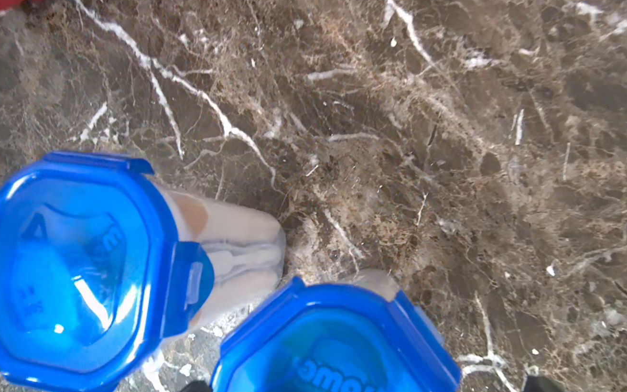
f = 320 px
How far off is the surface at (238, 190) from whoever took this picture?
28.4 centimetres
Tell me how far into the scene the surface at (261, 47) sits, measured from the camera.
29.4 centimetres
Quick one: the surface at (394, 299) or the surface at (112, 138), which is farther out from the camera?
The surface at (112, 138)
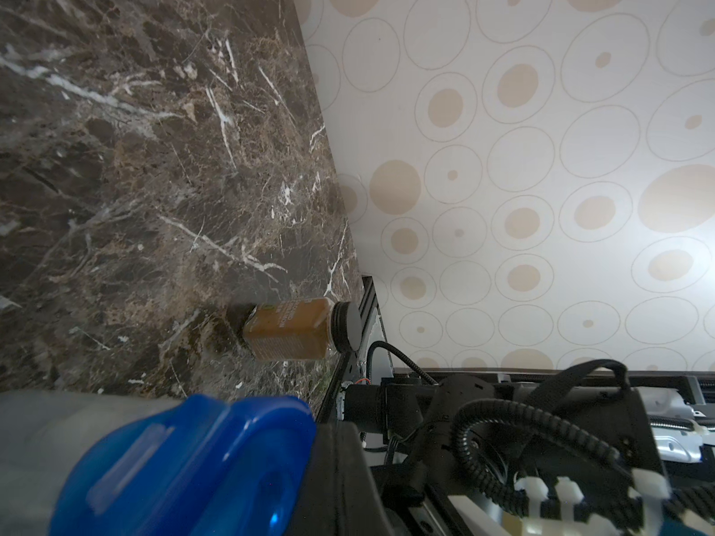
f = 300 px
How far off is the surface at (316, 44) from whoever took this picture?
54.3 centimetres
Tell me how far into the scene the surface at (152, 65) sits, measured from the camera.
21.5 centimetres
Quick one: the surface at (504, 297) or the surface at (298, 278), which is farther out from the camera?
The surface at (504, 297)
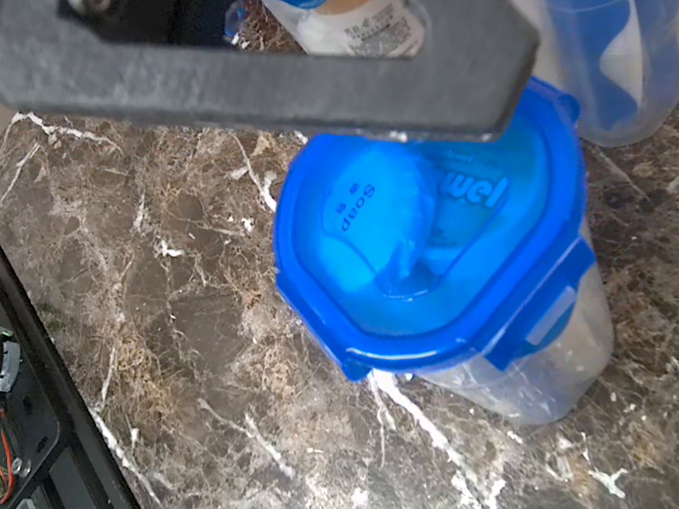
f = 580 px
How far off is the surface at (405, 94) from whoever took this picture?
8.5 centimetres
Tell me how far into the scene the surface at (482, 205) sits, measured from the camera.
13.6 centimetres
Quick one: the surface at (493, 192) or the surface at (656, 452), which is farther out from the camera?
The surface at (656, 452)
